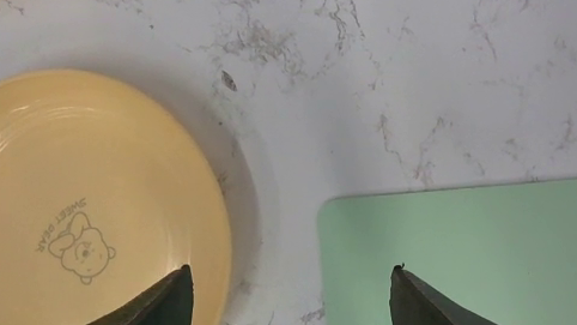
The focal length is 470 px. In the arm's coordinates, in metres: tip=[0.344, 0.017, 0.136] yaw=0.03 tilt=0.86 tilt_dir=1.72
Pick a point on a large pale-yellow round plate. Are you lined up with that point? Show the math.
Large pale-yellow round plate: pixel (65, 191)
Where the gripper would land if it went straight down: (321, 249)
Gap right in the picture ≈ -0.153 m
Gap up in the picture ≈ 0.036 m
Picture right, in the arm's axes = (cos(yaw), sin(yaw)) = (cos(0.03), sin(0.03)) = (1.000, 0.030)
Picture up, in the arm's axes = (-sin(yaw), cos(yaw)) = (-0.030, 1.000)
Move = gap right × picture right + gap up × picture up = -0.153 × (1.000, 0.030) + 0.036 × (-0.030, 1.000) = (-0.154, 0.031) m
New position = tip + move = (0.344, 0.017) + (-0.154, 0.031) = (0.190, 0.048) m
Distance to move = √((-0.154)² + 0.031²) = 0.157 m
Lined up (within 0.02 m)? 0.157 ≥ 0.02, so no
